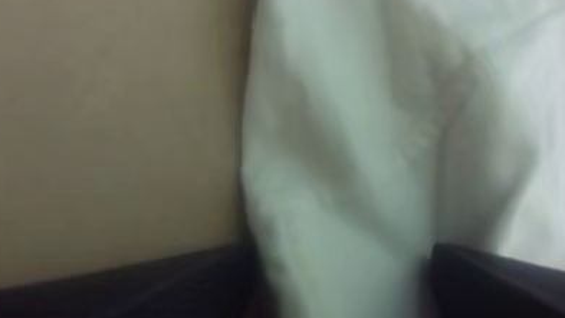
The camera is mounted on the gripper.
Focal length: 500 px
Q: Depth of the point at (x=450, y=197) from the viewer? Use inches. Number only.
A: 4.8
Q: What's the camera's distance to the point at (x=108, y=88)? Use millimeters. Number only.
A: 110
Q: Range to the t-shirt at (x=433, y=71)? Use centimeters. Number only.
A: 12.2
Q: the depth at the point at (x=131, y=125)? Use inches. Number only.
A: 4.4
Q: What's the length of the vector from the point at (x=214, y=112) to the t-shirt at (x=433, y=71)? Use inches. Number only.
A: 2.2
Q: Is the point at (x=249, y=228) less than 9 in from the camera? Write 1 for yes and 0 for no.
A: 1
